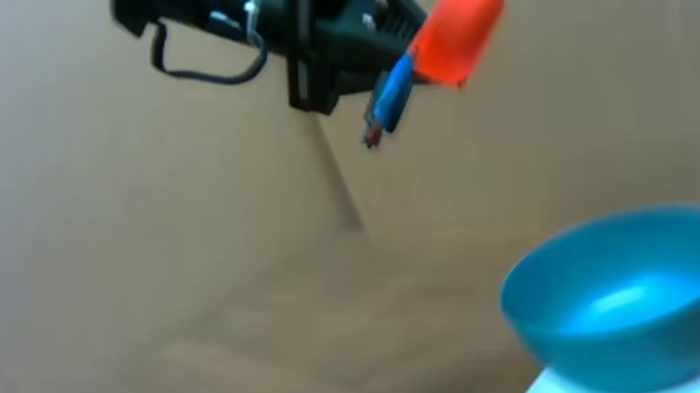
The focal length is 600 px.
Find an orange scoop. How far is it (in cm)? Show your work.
Location: (452, 37)
Opposite edges: (432, 11), (486, 41)
Size in pixels = √((486 − 432)² + (41 − 11)²) = 62 px
Real size ≈ 3.2 cm
Distance from the camera = focal length × real size / size in pixels = 600 × 3.2 / 62 = 31.0 cm
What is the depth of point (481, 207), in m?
0.888
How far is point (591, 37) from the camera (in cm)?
65.2
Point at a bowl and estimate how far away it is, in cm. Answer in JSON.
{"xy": [622, 293], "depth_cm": 47.0}
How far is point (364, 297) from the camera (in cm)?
82.1
